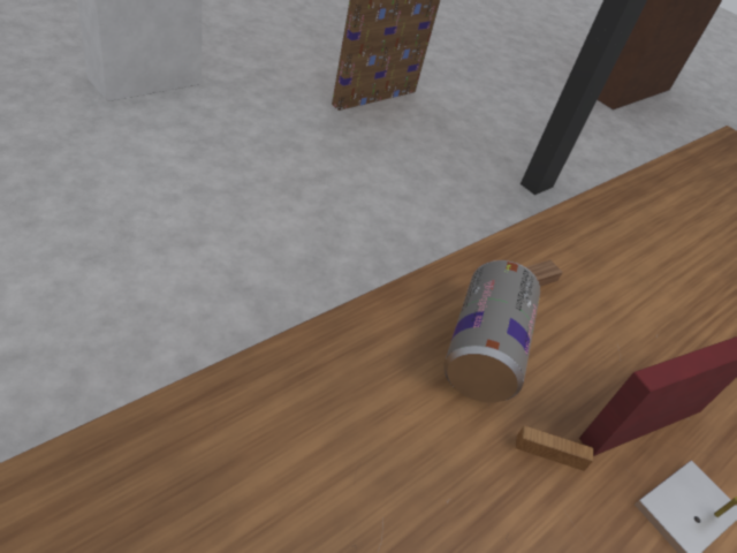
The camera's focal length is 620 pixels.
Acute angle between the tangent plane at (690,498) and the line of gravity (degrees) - 90 degrees
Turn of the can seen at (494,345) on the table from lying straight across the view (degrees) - 71 degrees
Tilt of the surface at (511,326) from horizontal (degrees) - 14 degrees
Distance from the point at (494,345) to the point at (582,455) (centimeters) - 11.2 centimetres
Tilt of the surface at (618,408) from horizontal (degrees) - 90 degrees
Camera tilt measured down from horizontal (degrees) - 44 degrees
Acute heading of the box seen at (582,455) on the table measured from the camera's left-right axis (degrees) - 14 degrees
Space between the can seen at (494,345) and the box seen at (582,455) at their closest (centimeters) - 2.4 centimetres
